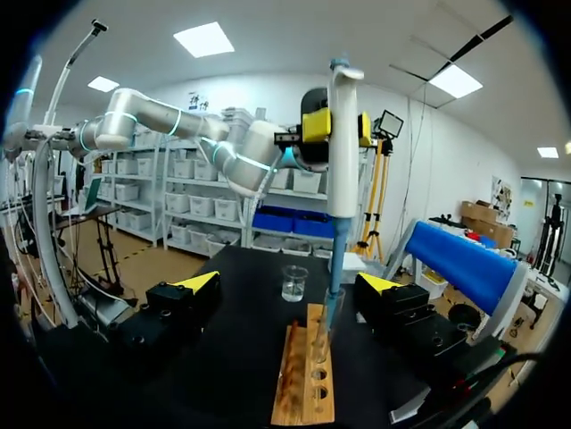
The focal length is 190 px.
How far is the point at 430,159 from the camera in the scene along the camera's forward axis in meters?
2.185

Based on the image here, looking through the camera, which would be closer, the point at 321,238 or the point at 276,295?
the point at 276,295

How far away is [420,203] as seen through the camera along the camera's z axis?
7.506 ft

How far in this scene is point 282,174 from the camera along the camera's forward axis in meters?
1.820

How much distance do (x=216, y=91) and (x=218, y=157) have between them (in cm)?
254.8

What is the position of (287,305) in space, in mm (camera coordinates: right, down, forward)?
(-4, 248, 443)

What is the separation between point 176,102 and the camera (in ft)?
7.666

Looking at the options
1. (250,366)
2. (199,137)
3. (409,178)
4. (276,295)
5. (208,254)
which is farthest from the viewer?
(409,178)

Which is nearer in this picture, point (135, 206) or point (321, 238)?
point (321, 238)

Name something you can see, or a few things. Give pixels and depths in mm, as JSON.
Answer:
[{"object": "test tube", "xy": [321, 335], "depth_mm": 181}]

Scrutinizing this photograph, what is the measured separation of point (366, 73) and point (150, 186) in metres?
3.684

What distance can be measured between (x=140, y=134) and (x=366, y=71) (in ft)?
10.779

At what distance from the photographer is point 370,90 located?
212.7 centimetres

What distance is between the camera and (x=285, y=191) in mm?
1855

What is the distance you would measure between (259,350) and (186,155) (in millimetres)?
2751

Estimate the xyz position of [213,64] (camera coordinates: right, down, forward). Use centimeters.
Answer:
(-108.9, -207.0, 195.4)

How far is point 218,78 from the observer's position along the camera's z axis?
2.261 meters

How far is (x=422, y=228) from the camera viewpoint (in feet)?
1.007
